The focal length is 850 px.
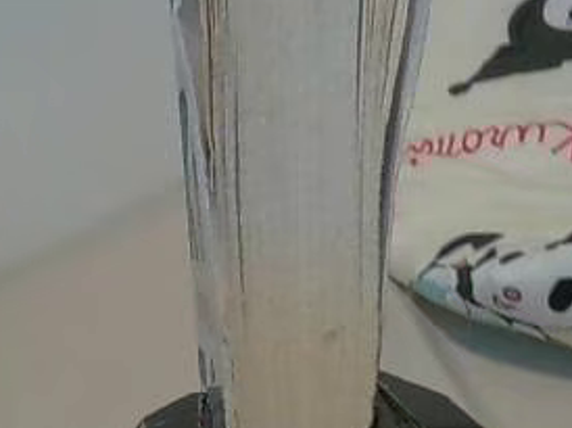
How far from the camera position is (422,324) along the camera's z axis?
59.5cm

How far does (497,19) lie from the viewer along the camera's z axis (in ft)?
2.64

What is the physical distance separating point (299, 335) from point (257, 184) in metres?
0.01

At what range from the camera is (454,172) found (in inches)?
25.87

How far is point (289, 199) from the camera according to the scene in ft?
0.26

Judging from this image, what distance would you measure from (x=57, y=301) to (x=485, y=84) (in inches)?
16.52

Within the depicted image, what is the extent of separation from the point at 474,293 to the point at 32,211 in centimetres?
48.5

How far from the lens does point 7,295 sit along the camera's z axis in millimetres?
816

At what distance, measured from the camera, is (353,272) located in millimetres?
79

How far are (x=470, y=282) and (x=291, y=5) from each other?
0.47m

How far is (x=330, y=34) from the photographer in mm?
79

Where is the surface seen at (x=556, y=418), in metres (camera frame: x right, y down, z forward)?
(0.157, 0.120, 0.503)

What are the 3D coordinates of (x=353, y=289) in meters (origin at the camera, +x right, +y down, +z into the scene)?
(0.006, 0.007, 0.079)

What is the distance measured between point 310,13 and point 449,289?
0.49 m

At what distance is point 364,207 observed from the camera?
0.261 feet

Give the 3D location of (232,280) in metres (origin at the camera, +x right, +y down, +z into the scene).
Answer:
(-0.005, 0.006, 0.079)

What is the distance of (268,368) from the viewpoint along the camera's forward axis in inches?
3.05
